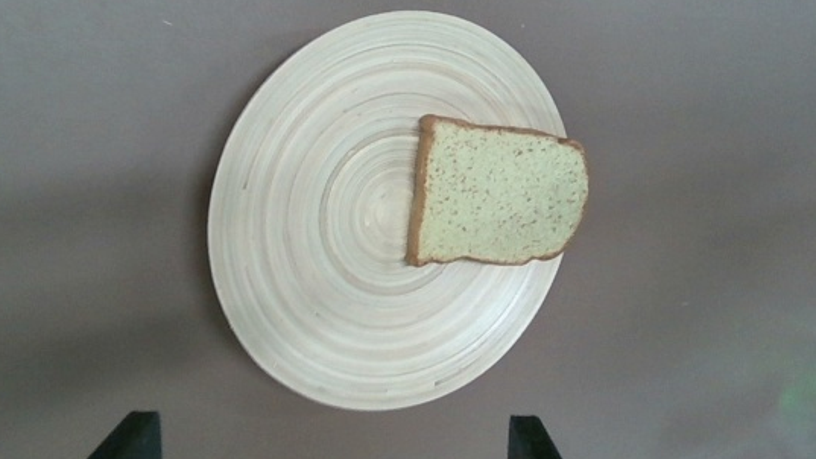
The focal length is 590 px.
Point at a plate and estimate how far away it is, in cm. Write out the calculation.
Location: (354, 327)
Edge pixels: (377, 410), (391, 12)
Span in pixels = √((391 - 377)² + (410 - 12)²) = 398 px
Physical span ≈ 29.6 cm
Depth = focal length × physical span / span in pixels = 590 × 29.6 / 398 = 43.9 cm
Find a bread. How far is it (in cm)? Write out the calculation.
Location: (502, 190)
Edge pixels: (493, 262), (506, 127)
Span in pixels = √((506 - 493)² + (262 - 127)²) = 136 px
Physical span ≈ 10.7 cm
Depth = focal length × physical span / span in pixels = 590 × 10.7 / 136 = 46.4 cm
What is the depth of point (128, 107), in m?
0.371
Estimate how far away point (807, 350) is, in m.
0.777
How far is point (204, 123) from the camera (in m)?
0.394
